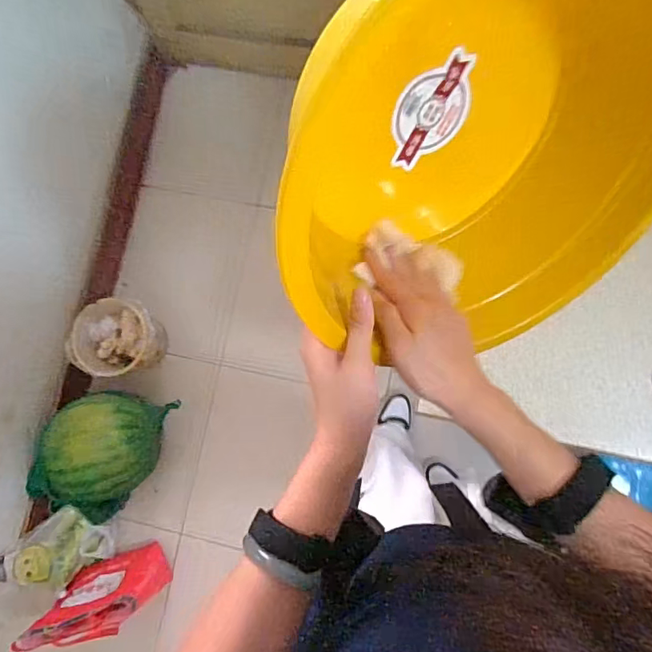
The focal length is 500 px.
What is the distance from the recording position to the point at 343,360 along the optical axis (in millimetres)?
394

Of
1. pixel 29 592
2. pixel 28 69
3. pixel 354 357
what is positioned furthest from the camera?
pixel 29 592

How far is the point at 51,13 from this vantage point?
3.693ft

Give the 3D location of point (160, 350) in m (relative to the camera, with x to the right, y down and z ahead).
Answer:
(-0.481, 0.071, 1.468)

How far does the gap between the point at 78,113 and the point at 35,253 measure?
0.367 metres

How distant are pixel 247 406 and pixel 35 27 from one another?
40.68 inches

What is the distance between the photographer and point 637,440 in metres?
0.616

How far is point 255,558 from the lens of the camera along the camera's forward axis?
37.7 cm

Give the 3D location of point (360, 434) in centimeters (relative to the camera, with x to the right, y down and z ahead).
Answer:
(2.7, 8.5, 39.5)

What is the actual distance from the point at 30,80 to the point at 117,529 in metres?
1.138

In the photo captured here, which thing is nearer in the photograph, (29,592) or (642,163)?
(642,163)

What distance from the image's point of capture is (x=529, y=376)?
63.9 centimetres

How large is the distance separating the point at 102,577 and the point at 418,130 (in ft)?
4.485

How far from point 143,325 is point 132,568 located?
63.9 centimetres

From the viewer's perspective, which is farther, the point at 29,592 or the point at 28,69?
the point at 29,592

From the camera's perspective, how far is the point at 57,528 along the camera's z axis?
4.305ft

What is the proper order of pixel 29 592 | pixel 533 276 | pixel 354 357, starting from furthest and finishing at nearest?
pixel 29 592, pixel 533 276, pixel 354 357

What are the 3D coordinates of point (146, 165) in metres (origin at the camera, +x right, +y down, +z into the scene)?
(-0.511, -0.459, 1.442)

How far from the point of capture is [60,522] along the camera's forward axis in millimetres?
1312

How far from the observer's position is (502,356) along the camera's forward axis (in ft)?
2.101

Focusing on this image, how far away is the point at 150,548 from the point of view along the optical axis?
1347mm

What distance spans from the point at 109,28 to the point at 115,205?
436 millimetres

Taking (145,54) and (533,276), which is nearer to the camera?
(533,276)
